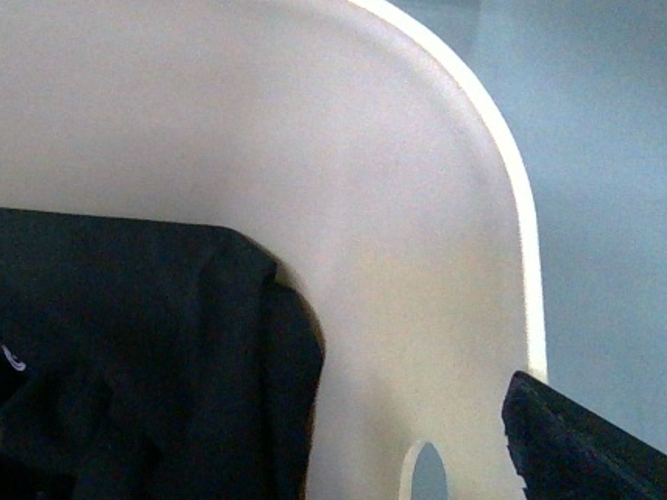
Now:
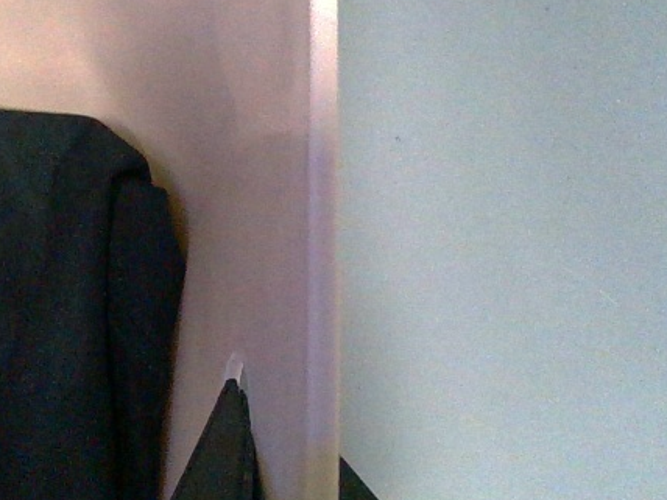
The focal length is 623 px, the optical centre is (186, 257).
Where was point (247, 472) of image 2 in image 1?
on the gripper
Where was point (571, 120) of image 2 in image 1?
out of view
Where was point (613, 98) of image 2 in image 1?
out of view
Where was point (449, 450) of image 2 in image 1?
out of view
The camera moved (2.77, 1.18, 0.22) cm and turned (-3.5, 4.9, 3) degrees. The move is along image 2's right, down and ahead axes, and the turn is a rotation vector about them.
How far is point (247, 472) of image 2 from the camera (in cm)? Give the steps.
Match in image 1: it moves with the camera, so can't triangulate
Estimated depth ≈ 7.5 cm
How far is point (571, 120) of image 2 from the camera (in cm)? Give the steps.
Match in image 1: out of view, so can't triangulate
Estimated depth ≈ 37.4 cm
